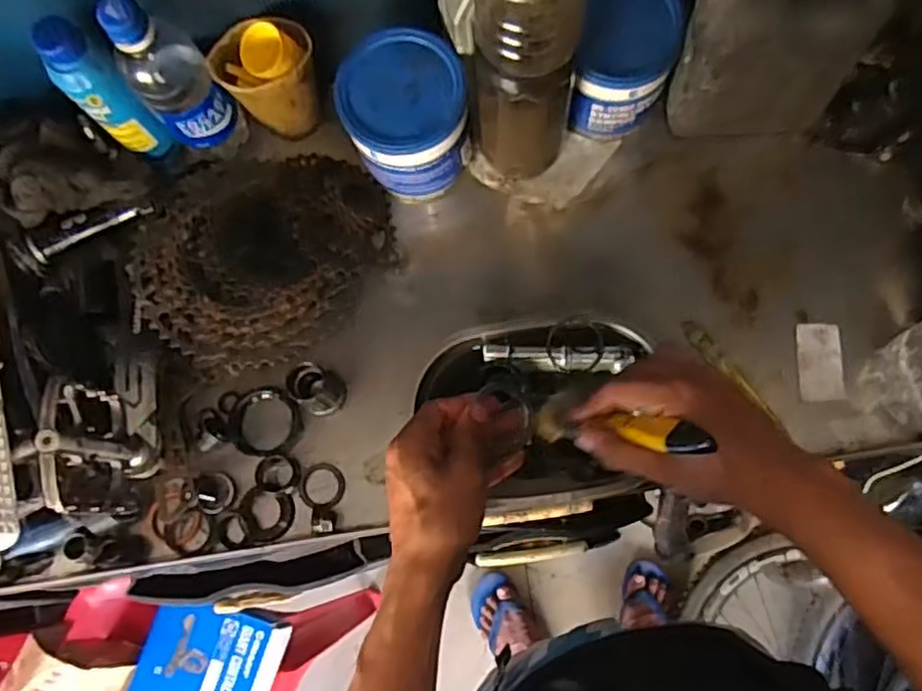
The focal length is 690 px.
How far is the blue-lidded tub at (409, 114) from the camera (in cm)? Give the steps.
Endpoints: (402, 28), (402, 200)
Actual span ≈ 14.7 cm
Span in pixels = 200 − 28 = 172 px
Depth = focal length × actual span / span in pixels = 690 × 14.7 / 172 = 59.0 cm
